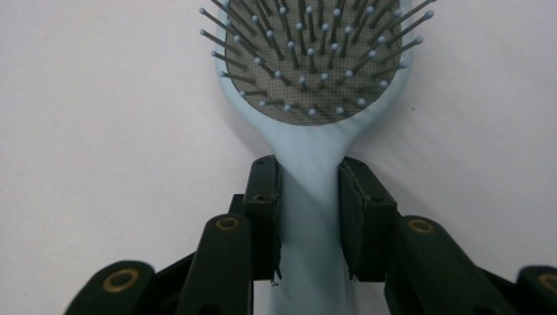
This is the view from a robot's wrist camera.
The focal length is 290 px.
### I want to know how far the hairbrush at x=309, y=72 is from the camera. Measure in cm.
7.7 cm

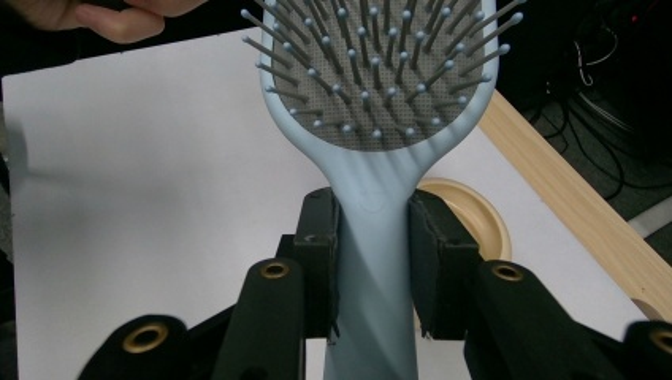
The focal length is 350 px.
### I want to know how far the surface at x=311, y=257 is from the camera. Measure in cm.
6.9 cm

